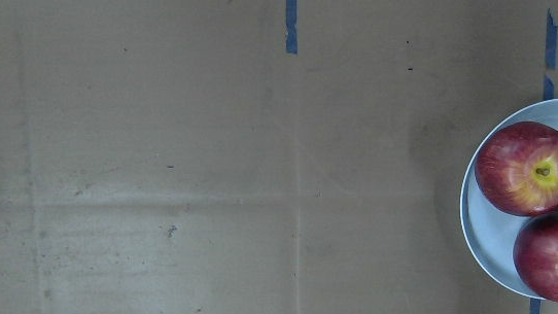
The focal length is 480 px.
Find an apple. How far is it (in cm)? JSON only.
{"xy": [527, 165], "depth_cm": 37.7}
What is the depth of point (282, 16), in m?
0.429
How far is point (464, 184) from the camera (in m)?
0.432
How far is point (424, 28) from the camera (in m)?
0.430
